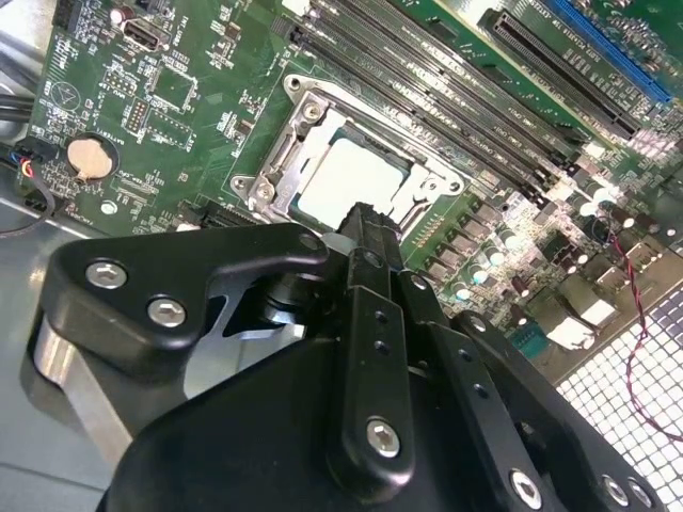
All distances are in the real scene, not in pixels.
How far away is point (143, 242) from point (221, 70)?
5.18 inches

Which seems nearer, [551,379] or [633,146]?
[633,146]

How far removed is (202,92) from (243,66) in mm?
23

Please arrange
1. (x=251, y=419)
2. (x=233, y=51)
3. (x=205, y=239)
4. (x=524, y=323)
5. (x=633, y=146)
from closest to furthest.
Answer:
(x=251, y=419) → (x=205, y=239) → (x=233, y=51) → (x=633, y=146) → (x=524, y=323)

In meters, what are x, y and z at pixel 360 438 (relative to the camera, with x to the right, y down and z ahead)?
(0.003, 0.026, 0.060)

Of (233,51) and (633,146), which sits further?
(633,146)

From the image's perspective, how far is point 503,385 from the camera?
3.97 inches

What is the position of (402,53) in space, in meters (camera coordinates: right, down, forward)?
(0.027, -0.087, 0.182)

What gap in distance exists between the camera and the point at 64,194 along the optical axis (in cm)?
21.3

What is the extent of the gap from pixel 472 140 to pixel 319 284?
13.3 centimetres

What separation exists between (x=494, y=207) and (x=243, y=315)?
165 millimetres

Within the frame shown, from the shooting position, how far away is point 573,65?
0.184 metres

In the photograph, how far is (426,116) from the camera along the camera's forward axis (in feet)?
0.649

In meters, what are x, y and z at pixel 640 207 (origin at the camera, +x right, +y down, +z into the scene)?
(0.164, -0.025, 0.228)

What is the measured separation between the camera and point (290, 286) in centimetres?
10.6

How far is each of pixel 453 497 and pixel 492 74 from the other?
0.167 meters

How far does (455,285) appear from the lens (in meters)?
0.250

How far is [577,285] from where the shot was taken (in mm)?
242

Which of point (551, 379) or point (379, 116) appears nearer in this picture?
point (379, 116)

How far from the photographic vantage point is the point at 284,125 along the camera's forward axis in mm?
196

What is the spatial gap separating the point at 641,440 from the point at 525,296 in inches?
3.40

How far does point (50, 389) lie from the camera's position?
0.075 meters

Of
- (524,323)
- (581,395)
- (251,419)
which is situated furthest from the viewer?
(524,323)
